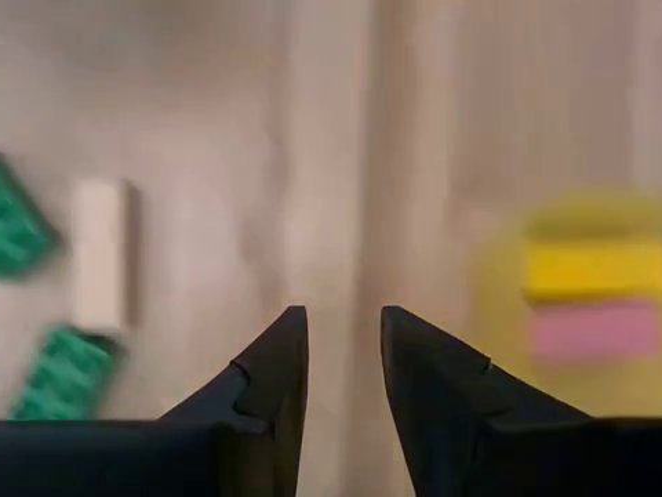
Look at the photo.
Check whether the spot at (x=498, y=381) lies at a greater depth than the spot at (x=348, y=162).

no

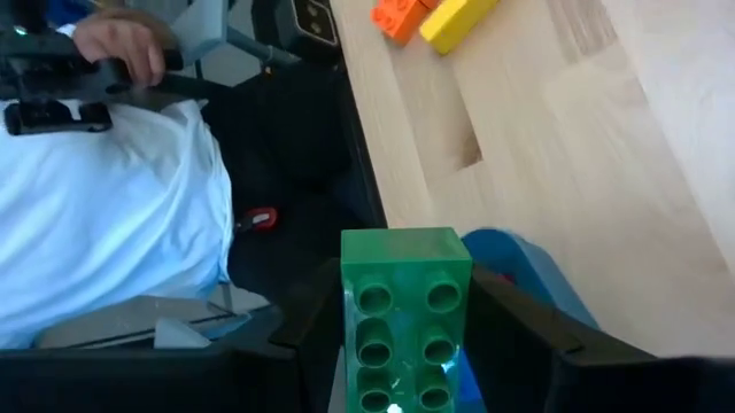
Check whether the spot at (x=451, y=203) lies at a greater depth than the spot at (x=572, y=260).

yes

